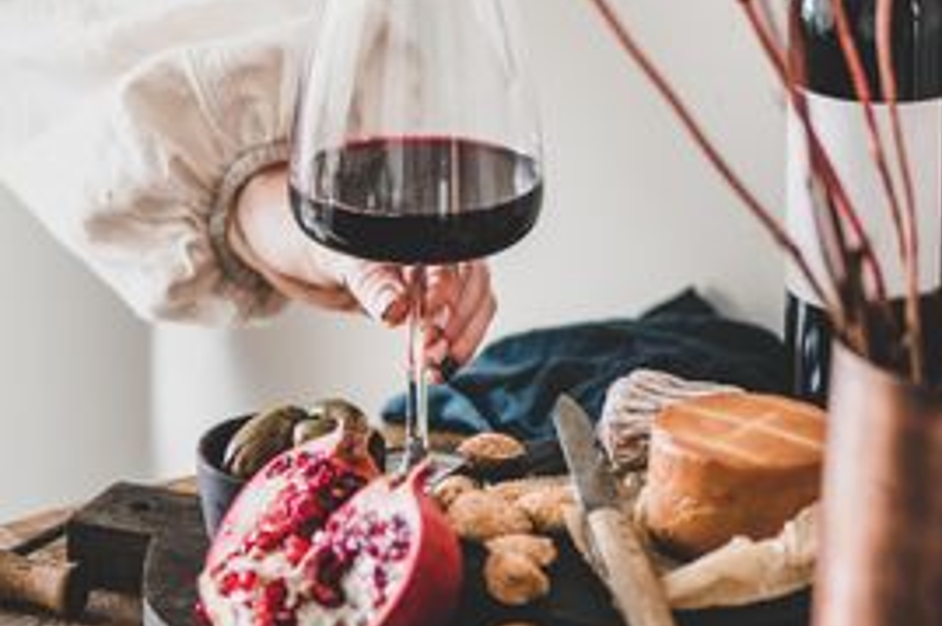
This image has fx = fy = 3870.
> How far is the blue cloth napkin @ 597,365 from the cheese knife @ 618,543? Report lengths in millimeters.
Close to 372 mm.
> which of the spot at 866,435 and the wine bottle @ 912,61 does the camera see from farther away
That's the wine bottle @ 912,61.
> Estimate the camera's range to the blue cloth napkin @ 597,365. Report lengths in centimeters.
Roughly 182.2 cm from the viewpoint.
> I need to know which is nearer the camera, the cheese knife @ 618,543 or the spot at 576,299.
Should be the cheese knife @ 618,543.
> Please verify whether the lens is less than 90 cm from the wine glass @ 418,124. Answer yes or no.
No.
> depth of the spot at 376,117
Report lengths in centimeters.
The camera is 155.9 cm from the spot at 376,117.
